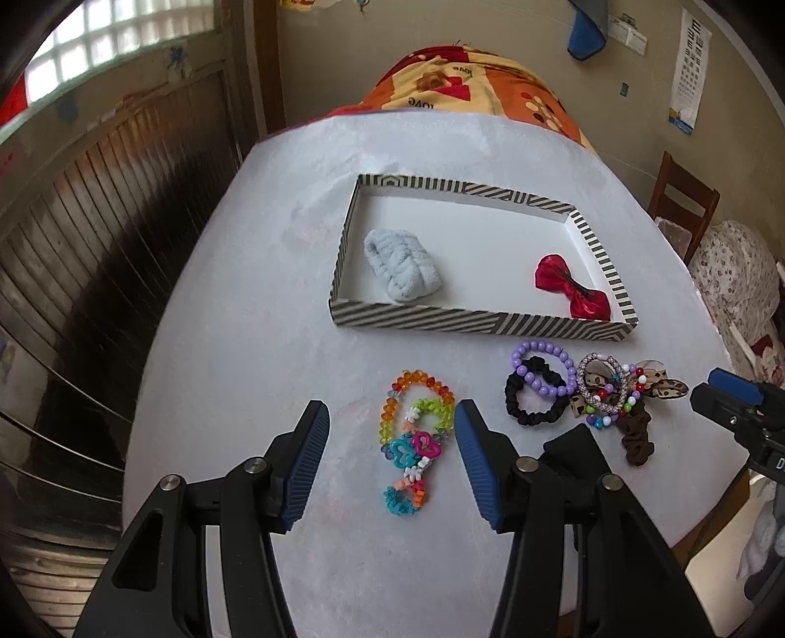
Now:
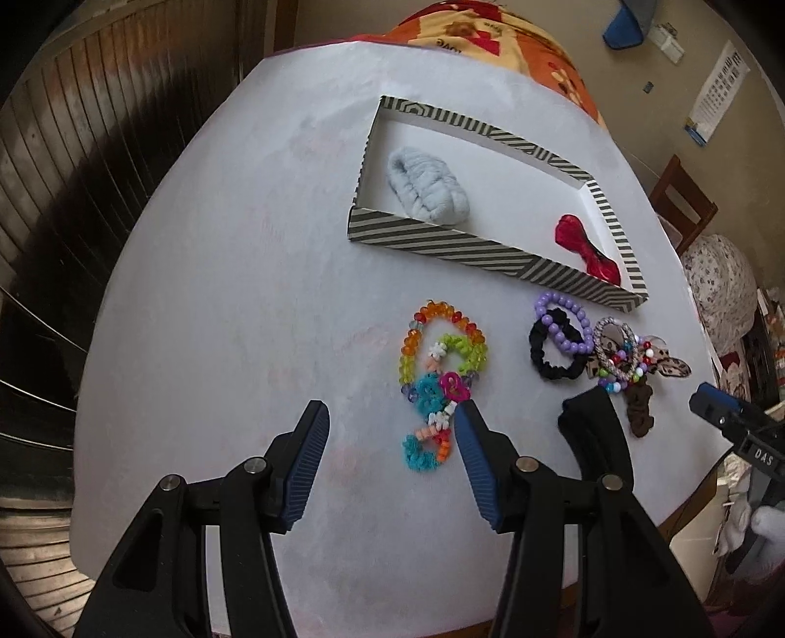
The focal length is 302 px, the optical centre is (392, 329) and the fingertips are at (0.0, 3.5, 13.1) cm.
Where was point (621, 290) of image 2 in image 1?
[604, 323]
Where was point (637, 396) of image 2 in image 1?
[628, 426]
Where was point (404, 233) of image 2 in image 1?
[379, 314]
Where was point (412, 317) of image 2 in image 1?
[390, 387]
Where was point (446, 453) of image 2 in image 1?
[422, 500]
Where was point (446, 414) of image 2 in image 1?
[419, 468]
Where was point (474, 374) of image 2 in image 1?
[444, 432]
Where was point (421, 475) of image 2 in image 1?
[401, 519]
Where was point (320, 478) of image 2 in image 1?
[316, 524]
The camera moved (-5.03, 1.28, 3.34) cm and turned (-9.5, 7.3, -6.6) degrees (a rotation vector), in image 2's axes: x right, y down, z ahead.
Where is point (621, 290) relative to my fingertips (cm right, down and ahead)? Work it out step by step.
In image 1: (604, 323)
Lens distortion: too large to triangulate
Depth ≈ 24.0 cm
Right of the camera ≈ 23.3 cm
Down from the camera ≈ -3.9 cm
From the fingertips = (right, down, depth) - fingertips = (23.3, -3.9, 24.0) - (0.0, 3.5, 13.1) = (23.3, -7.4, 10.9) cm
Between the fingers? no
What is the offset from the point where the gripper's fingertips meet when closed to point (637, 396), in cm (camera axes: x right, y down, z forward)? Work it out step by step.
In image 1: (628, 426)
Lens distortion: too large to triangulate
Depth ≈ 21.0 cm
Right of the camera ≈ 23.2 cm
Down from the camera ≈ 6.3 cm
From the fingertips = (right, down, depth) - fingertips = (23.2, 6.3, 21.0) - (0.0, 3.5, 13.1) = (23.2, 2.8, 7.9) cm
Between the fingers? no
